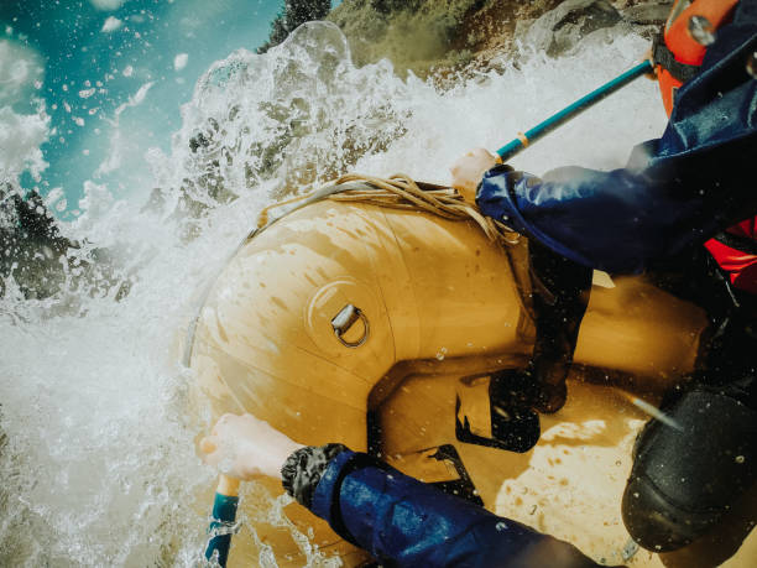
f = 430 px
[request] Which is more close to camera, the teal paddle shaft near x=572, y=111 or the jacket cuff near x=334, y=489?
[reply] jacket cuff
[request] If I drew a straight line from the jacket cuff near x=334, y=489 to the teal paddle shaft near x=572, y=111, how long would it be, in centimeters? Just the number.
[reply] 107.7
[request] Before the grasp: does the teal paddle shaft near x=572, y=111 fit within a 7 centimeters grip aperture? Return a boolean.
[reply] true
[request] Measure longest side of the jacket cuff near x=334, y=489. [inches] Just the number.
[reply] 4.7
